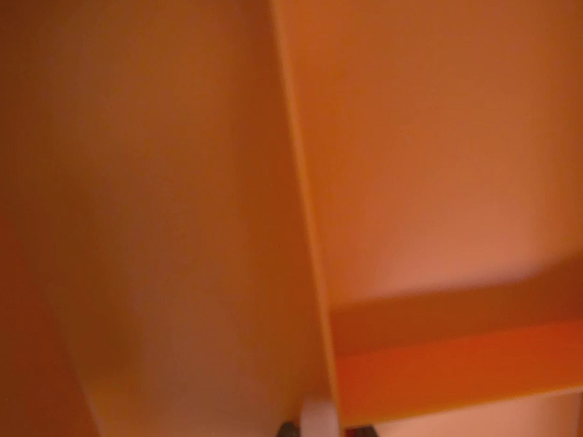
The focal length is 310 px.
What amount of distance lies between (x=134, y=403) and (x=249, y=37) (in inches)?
4.29

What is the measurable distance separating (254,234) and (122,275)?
41mm

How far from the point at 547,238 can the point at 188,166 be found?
102 mm

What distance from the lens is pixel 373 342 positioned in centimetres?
9.7

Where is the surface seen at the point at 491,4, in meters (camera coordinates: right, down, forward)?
(0.046, -0.046, 0.074)

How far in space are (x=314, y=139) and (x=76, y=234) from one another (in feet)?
0.234

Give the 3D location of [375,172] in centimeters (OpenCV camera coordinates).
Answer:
(2.3, -1.1, 8.4)

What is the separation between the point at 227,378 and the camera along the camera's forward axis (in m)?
0.100

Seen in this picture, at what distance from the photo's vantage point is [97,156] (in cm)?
8.7

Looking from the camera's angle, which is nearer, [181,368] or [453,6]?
[453,6]

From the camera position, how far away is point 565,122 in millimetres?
77

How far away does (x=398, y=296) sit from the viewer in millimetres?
93

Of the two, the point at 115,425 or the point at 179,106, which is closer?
the point at 179,106

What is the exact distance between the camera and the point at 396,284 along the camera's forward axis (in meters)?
0.092

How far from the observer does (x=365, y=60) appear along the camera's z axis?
0.077 metres

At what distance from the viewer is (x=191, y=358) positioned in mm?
99

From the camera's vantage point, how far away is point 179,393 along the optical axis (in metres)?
0.101

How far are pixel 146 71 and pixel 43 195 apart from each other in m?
0.042

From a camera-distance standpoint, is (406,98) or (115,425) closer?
(406,98)

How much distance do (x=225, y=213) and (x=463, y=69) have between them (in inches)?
2.75

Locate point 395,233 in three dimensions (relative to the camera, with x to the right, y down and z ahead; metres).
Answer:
(0.030, 0.004, 0.088)
